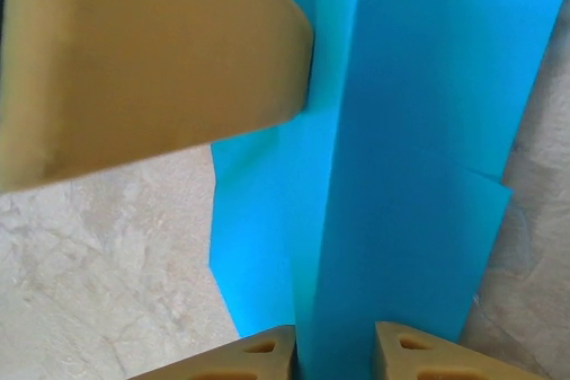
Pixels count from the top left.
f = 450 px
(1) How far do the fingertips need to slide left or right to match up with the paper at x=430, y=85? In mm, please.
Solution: right 16 mm
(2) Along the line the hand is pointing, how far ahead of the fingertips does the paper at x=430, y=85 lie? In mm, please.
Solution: 8 mm
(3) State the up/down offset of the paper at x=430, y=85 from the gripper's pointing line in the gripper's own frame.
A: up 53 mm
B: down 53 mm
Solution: A
